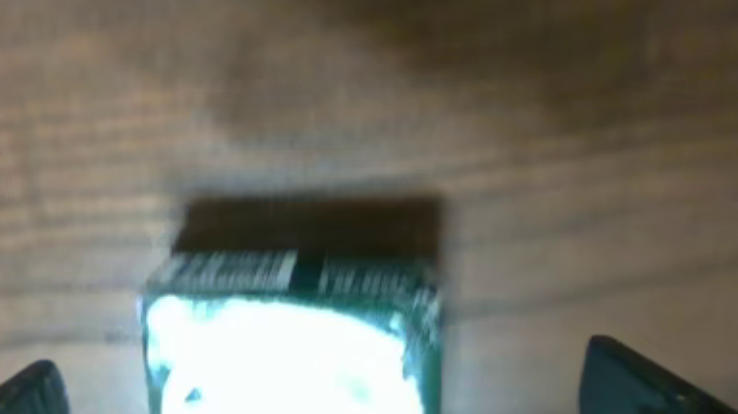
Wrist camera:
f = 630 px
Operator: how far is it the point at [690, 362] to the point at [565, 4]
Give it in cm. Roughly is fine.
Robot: 9 centimeters
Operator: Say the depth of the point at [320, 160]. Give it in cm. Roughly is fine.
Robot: 15 centimeters
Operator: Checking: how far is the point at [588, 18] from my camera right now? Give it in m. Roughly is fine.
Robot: 0.14 meters
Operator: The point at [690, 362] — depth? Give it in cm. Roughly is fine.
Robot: 16 centimeters
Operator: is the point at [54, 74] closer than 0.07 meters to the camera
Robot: no
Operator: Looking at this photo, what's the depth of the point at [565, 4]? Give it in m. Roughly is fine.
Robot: 0.14 meters
